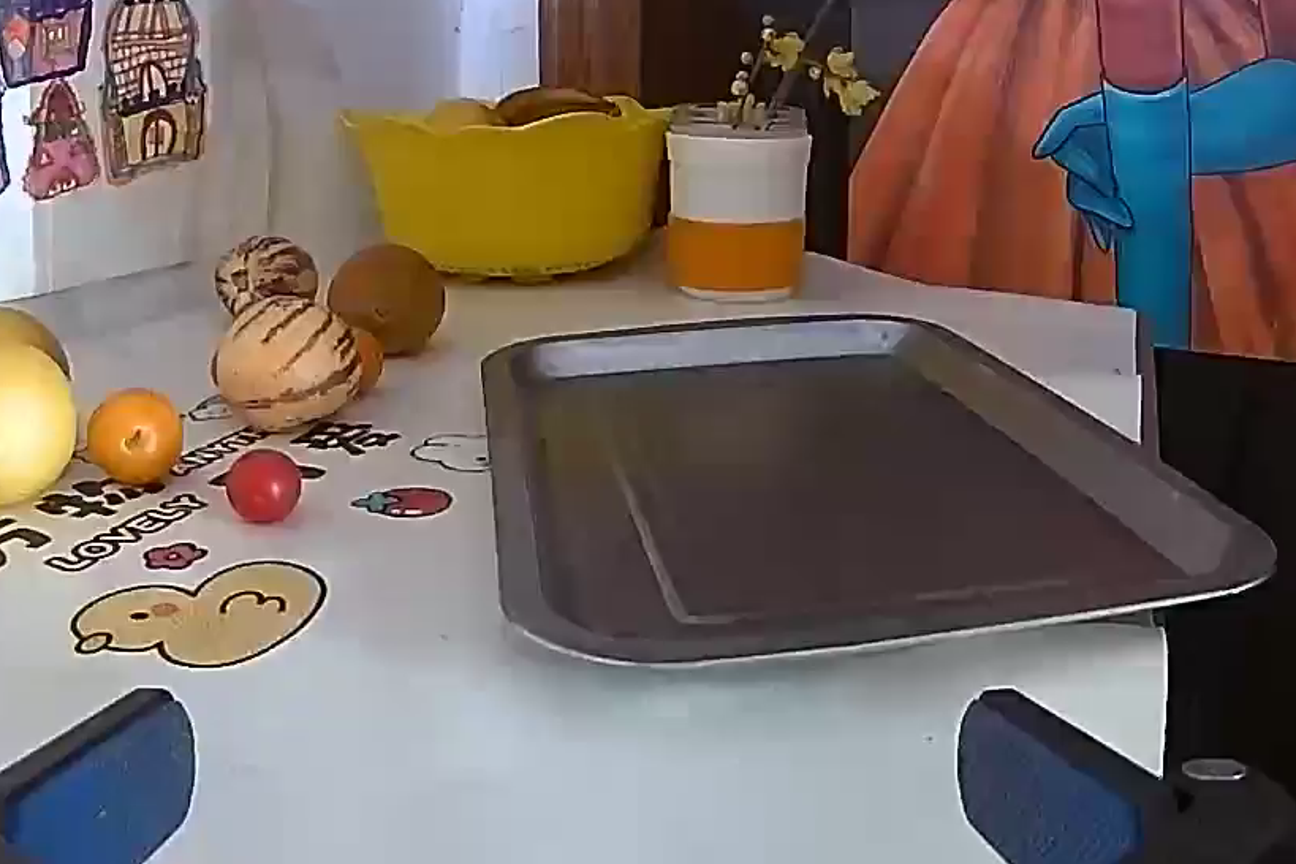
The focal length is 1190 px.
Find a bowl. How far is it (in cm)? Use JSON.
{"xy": [548, 198], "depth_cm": 66.5}
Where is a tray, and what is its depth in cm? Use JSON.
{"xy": [750, 485], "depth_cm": 38.6}
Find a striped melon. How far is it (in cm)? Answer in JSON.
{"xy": [285, 363], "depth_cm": 42.3}
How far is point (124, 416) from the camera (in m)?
0.377
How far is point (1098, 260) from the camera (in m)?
0.917
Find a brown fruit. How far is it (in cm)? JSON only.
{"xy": [390, 291], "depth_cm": 53.5}
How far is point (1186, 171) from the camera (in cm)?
86.6
